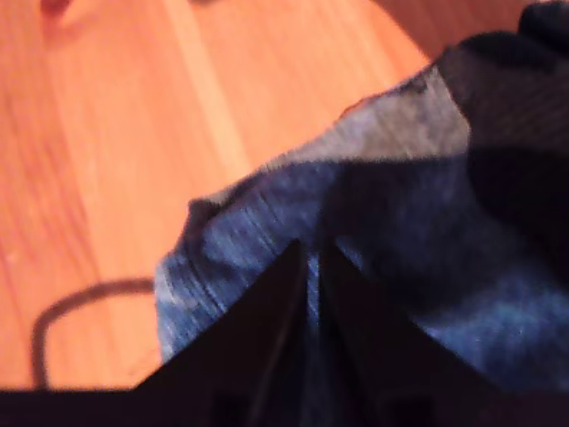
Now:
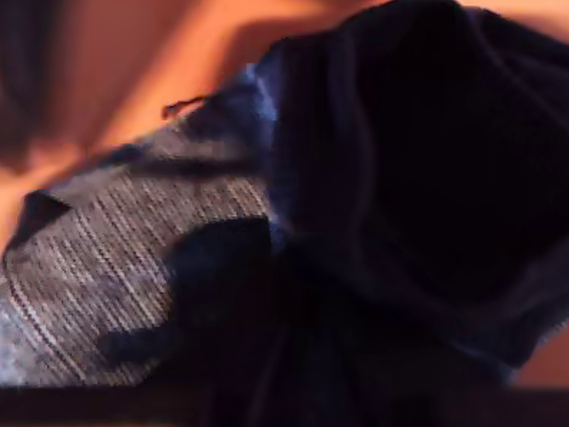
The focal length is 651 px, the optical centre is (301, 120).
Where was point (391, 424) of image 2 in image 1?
on the gripper
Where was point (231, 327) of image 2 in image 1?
on the gripper
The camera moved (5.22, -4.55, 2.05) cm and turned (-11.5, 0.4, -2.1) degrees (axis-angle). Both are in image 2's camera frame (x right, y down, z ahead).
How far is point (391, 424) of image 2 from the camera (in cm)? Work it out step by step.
Same point in image 1: it moves with the camera, so can't triangulate
Estimated depth: about 7.0 cm
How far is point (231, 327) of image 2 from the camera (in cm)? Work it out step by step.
Same point in image 1: it moves with the camera, so can't triangulate
Estimated depth: about 9.3 cm
